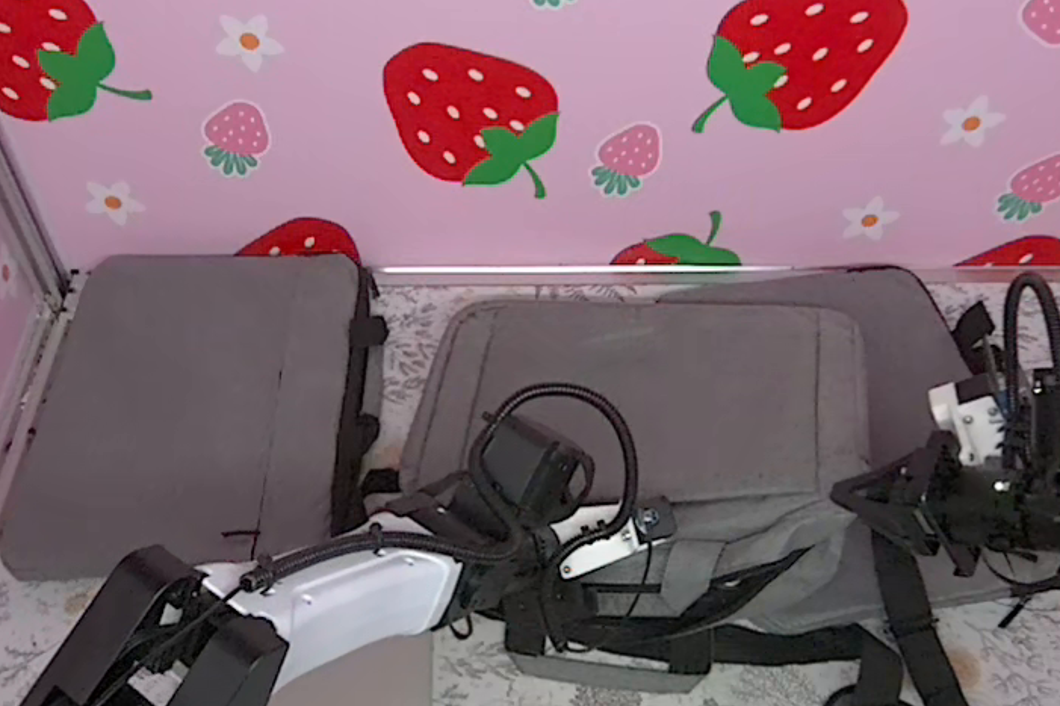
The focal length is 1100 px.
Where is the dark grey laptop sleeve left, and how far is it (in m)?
(170, 369), 1.201 m
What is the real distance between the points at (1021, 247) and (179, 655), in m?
1.050
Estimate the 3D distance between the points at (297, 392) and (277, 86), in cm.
30.3
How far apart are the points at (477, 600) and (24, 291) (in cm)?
79.5
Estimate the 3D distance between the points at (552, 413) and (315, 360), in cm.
41.4
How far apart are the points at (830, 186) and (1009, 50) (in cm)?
21.5
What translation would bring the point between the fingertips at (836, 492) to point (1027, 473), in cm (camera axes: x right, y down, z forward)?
10.1, -2.3, -10.8
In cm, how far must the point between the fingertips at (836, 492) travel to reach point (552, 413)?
25.4
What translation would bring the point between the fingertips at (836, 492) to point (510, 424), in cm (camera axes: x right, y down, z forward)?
-25.8, -5.8, -11.1
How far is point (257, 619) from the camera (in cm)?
52.0
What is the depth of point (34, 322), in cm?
125.8
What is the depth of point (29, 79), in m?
1.076
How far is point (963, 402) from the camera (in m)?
0.846
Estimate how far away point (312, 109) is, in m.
1.124
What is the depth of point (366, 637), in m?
0.622
